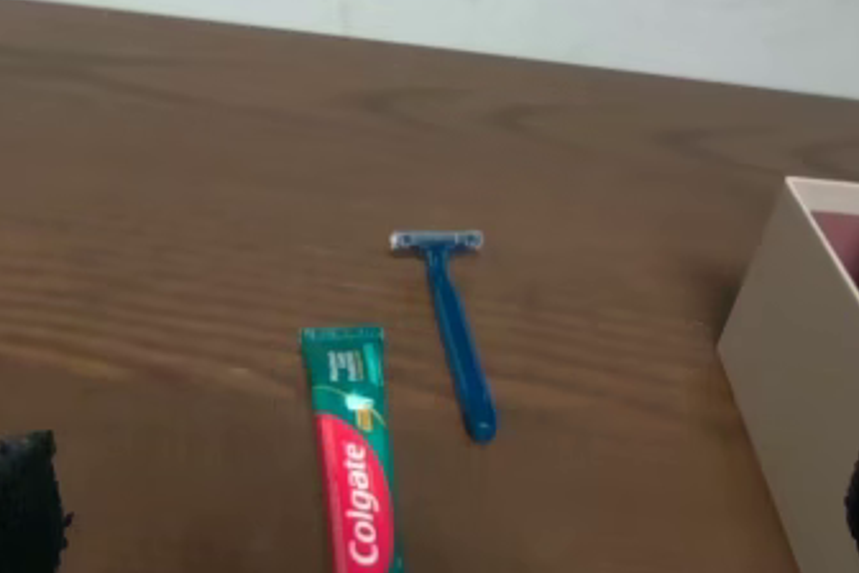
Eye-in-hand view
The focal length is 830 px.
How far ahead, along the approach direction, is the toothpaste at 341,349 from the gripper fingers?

19.2 centimeters from the fingertips.

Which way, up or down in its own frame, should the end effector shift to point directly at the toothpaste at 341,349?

Move the gripper down.

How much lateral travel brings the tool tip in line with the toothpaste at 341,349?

Estimate: 3.9 centimeters left.

